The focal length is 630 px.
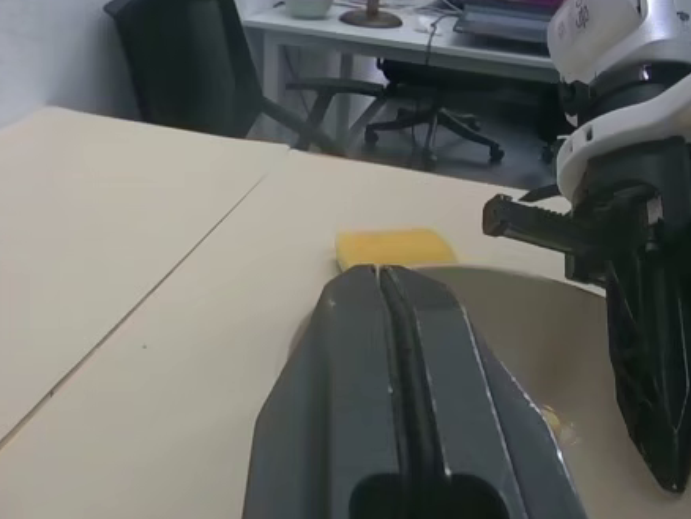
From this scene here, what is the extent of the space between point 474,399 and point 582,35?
23.1cm

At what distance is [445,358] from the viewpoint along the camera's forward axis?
0.222 ft

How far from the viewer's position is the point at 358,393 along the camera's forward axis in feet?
0.213

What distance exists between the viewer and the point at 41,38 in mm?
871

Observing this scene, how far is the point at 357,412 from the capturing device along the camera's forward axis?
2.50 inches

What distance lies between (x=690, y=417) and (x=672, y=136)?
3.54 inches

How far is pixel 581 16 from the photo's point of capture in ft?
0.835

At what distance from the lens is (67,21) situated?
35.59 inches

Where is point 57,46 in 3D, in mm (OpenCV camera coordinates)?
(-425, -315, 898)

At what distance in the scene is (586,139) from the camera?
23.2 centimetres

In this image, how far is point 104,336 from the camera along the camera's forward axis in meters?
0.450

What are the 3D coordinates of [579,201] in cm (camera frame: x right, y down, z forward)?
(8.9, -2.2, 23.6)

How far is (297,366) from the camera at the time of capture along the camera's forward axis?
74mm

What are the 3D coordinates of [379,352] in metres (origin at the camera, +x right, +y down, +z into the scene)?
(0.004, 0.010, 0.070)

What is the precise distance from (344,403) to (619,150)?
0.191 m
